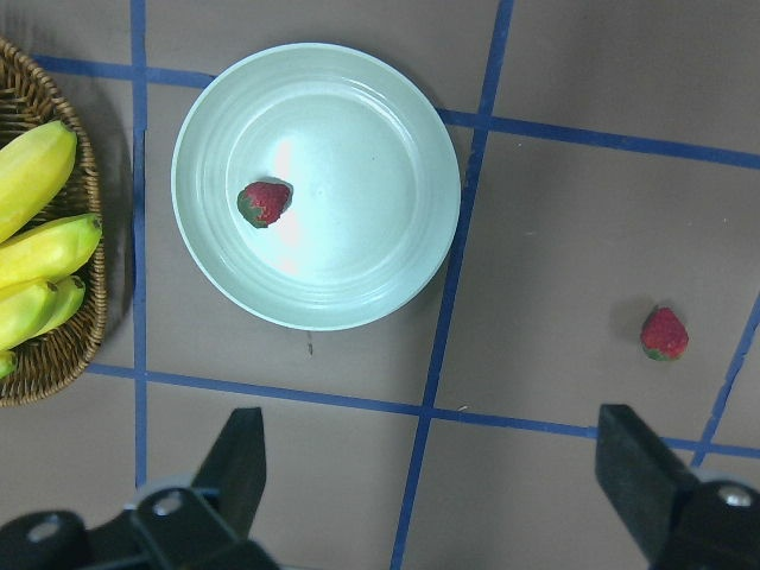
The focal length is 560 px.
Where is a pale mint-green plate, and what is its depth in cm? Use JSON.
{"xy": [321, 118], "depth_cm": 38.1}
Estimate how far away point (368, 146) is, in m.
0.387
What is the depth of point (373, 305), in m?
0.411
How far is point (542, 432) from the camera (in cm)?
47.0
